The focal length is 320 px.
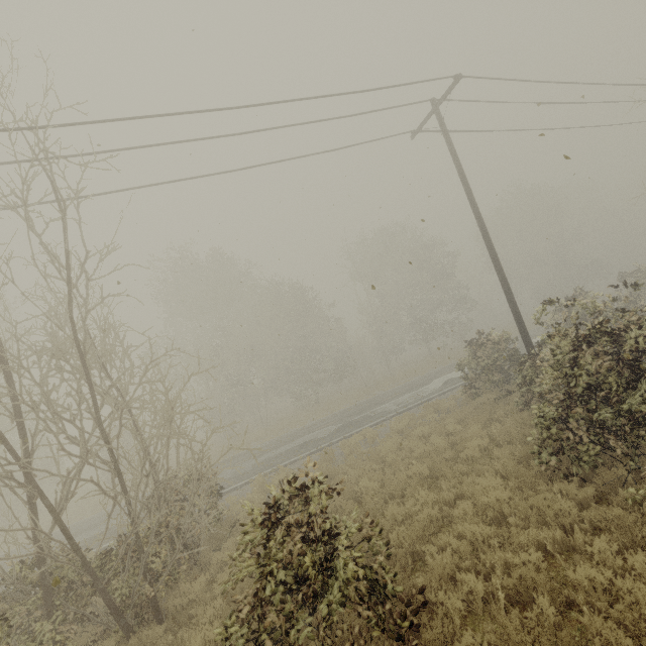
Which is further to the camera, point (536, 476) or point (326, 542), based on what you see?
point (536, 476)

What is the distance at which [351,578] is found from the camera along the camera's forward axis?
4.04 m

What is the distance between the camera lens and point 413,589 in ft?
14.8

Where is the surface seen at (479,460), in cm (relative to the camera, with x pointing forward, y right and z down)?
(928, 451, 396)

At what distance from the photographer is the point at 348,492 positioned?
996cm

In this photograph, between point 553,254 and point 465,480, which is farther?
point 553,254

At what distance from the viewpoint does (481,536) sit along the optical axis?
6.28 m

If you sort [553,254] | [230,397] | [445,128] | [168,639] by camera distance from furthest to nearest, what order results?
[553,254]
[230,397]
[445,128]
[168,639]

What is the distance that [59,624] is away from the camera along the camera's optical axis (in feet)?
21.5

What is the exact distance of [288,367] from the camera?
30.5m

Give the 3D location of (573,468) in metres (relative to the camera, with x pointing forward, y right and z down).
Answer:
(6.77, 5.26, 3.06)

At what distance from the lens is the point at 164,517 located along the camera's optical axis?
8.24 metres

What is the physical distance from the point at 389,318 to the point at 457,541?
32010 mm

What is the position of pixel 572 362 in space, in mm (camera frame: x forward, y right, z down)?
(6820, 5275, 842)

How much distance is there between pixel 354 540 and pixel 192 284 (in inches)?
1136

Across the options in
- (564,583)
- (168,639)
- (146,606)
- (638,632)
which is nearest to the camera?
(638,632)

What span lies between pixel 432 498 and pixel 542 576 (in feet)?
11.1

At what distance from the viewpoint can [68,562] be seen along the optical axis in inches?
252

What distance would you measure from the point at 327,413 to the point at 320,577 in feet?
68.9

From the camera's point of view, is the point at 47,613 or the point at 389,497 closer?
the point at 47,613

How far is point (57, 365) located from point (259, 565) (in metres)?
6.59

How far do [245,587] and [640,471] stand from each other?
8.76 meters

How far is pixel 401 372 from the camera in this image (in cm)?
3089
